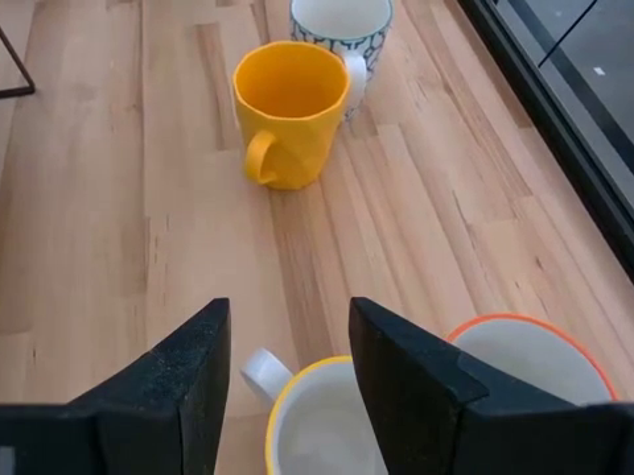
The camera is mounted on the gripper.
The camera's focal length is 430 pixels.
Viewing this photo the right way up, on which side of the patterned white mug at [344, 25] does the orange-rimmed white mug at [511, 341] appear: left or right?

right

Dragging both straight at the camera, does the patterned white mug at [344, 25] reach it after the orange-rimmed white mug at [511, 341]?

yes

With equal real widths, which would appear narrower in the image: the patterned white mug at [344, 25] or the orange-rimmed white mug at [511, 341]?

the patterned white mug

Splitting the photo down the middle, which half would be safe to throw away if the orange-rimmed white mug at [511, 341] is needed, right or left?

left

